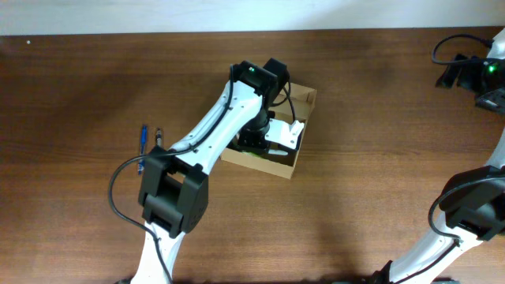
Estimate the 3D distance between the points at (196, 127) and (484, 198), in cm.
41.3
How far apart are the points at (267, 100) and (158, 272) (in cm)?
34.7
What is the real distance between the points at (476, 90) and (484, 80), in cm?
2.8
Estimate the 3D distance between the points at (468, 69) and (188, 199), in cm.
57.0
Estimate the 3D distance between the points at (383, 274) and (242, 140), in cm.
38.8
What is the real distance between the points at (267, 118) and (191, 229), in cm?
27.7
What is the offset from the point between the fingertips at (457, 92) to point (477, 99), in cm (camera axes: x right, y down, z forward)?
-0.7, 2.5, -8.2
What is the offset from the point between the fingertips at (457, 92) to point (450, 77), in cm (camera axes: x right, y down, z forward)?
-5.6, -1.9, -7.4
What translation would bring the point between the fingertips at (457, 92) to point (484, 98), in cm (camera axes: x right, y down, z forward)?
-0.3, 2.4, -9.7
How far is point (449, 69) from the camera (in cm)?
69.8
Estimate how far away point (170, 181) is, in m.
0.560
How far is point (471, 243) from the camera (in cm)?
55.4
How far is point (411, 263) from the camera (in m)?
0.634
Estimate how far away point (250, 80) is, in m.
0.593
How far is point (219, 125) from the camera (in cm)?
54.3
